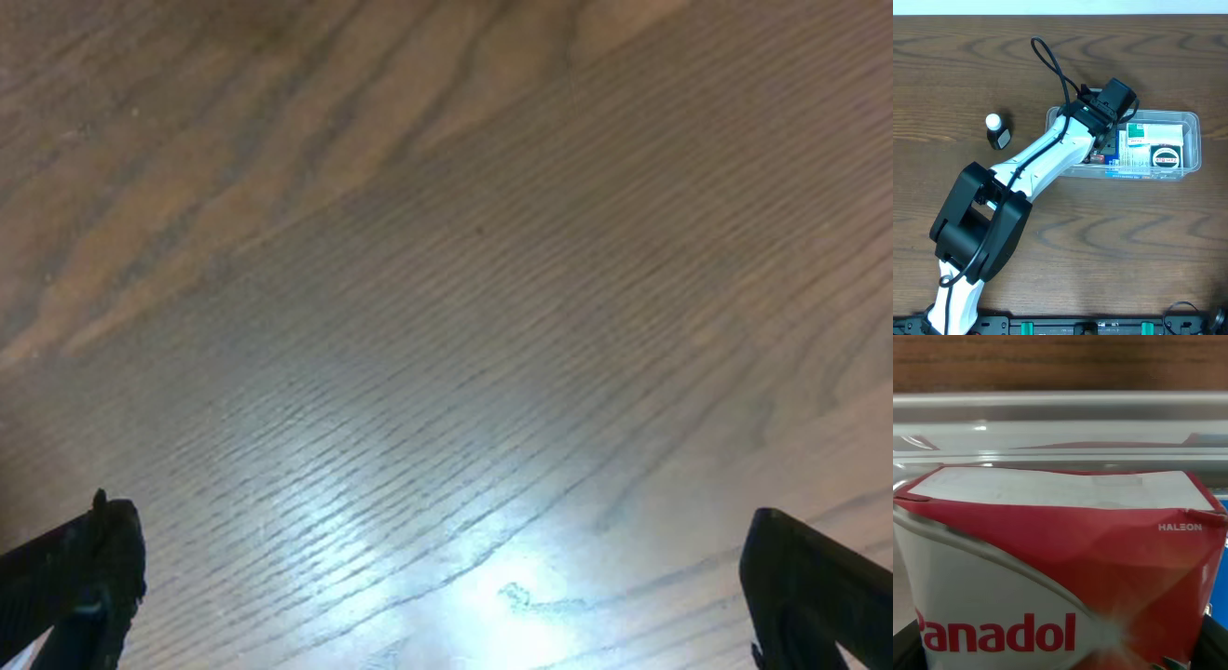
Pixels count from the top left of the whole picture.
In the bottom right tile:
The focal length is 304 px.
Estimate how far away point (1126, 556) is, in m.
0.059
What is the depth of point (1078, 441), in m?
0.138
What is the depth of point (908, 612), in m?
0.146
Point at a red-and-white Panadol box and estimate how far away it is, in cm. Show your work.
Location: (1053, 568)
Opposite edges: (906, 568), (1217, 568)
Apparent span = 1217 - 906 = 311 px
Physical span ≈ 6.4 cm
Depth = focal length · physical span / apparent span = 304 · 6.4 / 311 = 6.3 cm
